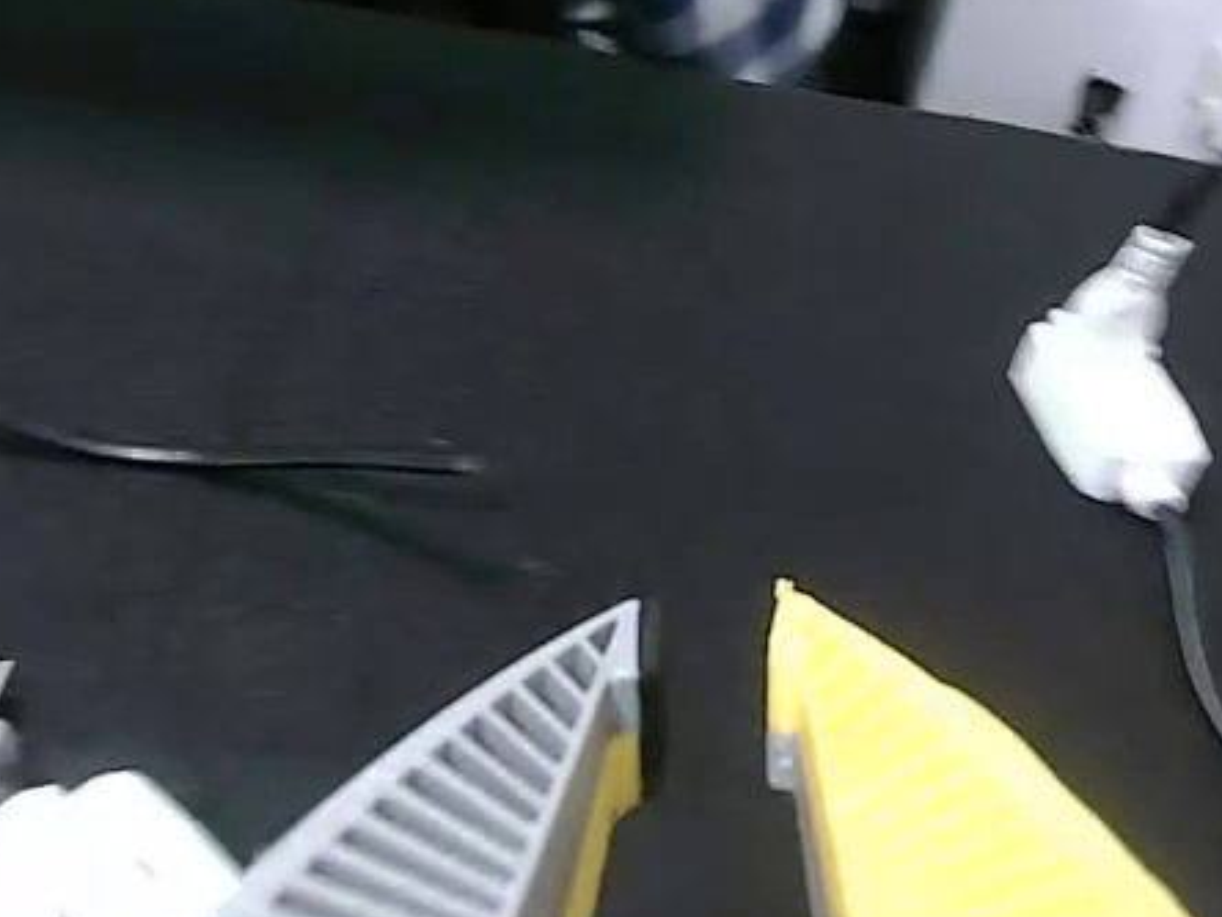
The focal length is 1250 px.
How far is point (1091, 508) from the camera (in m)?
0.31
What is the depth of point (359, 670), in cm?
23.5
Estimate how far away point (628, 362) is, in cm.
31.3
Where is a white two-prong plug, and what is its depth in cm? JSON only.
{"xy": [1113, 417], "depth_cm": 30.9}
